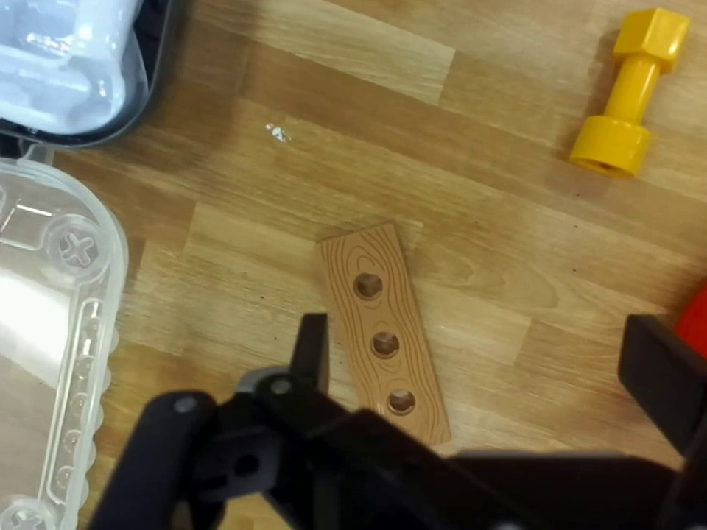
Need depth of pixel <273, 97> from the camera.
10.1 in
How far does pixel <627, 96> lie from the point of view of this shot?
8.8 in
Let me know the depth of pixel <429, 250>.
10.2 in
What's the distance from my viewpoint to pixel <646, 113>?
9.6 in
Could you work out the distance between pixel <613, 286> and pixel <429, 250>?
3.6 in
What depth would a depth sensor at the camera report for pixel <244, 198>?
10.3 in
